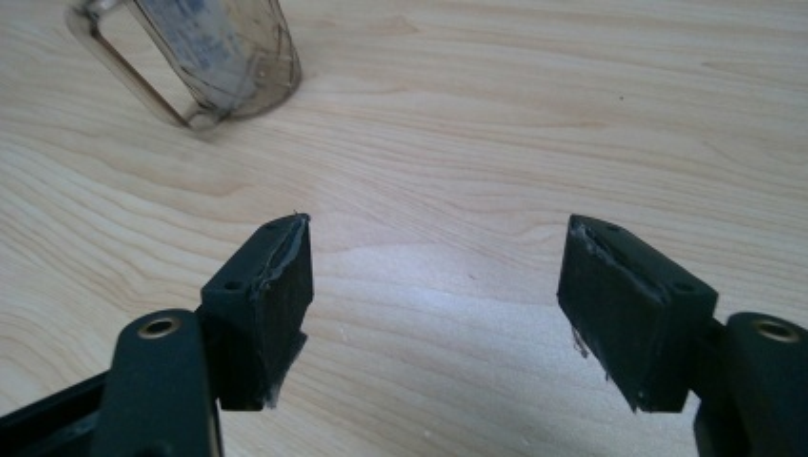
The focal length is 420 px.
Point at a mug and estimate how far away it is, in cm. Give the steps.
Pixel: (223, 39)
Edges: (105, 64), (298, 64)
Size in pixels = 298 − 105 = 193 px
Actual size ≈ 10.1 cm
Depth = focal length × actual size ÷ size in pixels = 420 × 10.1 ÷ 193 = 22.0 cm
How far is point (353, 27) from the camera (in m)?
0.30
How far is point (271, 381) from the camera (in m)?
0.08
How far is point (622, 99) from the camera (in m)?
0.22
